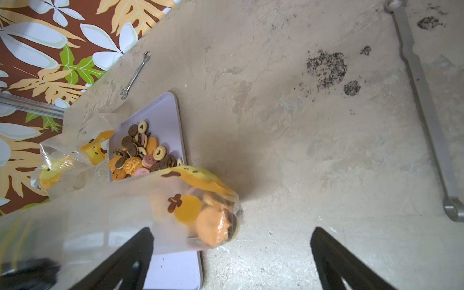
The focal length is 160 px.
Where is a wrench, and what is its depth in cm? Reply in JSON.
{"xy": [124, 91], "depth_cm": 48.3}
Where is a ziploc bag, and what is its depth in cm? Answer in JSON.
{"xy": [73, 151], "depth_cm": 35.5}
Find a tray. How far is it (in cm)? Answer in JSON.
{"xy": [174, 270], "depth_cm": 30.9}
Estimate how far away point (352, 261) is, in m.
0.07
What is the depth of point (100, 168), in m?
0.50
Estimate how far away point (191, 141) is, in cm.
33.5
